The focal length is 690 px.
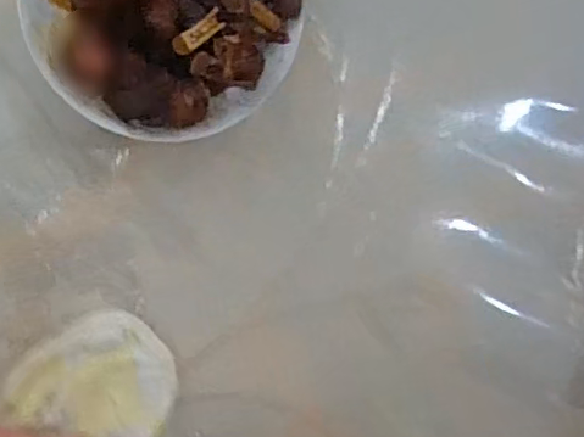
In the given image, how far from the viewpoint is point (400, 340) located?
0.476 metres

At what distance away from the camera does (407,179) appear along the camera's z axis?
48.3 cm

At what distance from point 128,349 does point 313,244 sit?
0.445ft

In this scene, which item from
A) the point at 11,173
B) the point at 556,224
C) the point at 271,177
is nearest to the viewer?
the point at 11,173

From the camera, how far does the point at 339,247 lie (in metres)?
0.463

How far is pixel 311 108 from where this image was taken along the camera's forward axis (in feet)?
1.487

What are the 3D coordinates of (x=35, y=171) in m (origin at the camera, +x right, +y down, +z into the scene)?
(-0.153, -0.028, 0.389)

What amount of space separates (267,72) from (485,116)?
0.175 meters

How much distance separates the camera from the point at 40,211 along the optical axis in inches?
15.38

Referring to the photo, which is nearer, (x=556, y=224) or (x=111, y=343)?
(x=111, y=343)

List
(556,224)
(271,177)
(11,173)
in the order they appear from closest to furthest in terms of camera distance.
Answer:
(11,173) → (271,177) → (556,224)

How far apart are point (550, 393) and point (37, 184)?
0.362 m

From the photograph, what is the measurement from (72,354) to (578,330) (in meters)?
0.335

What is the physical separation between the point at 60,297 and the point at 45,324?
18 millimetres

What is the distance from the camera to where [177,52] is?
38.2cm

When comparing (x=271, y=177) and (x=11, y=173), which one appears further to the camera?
(x=271, y=177)

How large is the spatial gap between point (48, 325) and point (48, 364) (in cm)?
2.2

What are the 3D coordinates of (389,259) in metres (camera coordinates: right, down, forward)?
(0.058, 0.026, 0.474)

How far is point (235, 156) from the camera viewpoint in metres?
0.434

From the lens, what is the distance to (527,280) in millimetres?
509

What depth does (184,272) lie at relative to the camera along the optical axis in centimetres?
42.5

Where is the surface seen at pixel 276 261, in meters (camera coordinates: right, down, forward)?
(-0.013, 0.027, 0.449)
